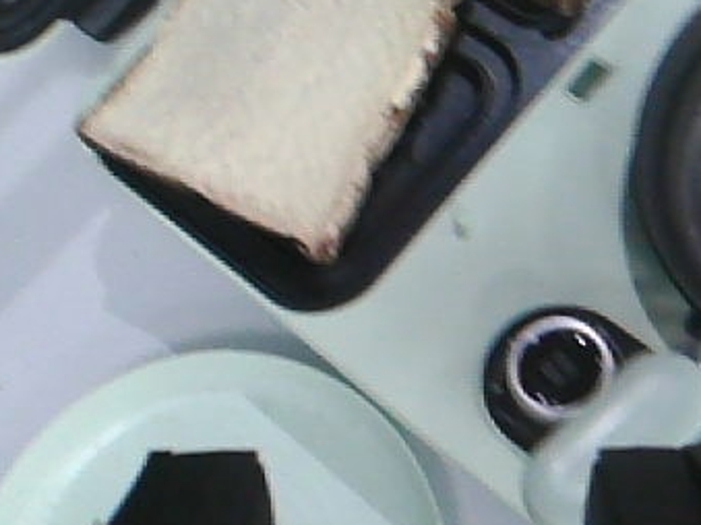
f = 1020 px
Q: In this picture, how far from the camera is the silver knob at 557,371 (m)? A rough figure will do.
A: 0.31m
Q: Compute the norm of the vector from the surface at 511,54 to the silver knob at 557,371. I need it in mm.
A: 118mm
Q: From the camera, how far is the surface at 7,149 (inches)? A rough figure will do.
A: 19in
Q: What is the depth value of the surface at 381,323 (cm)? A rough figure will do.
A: 34cm
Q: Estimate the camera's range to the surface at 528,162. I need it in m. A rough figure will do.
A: 0.34m
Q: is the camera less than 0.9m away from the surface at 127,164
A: Yes
